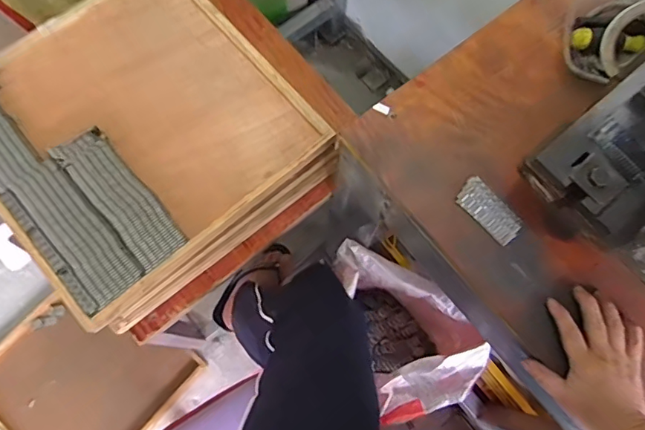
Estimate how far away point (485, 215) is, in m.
0.573
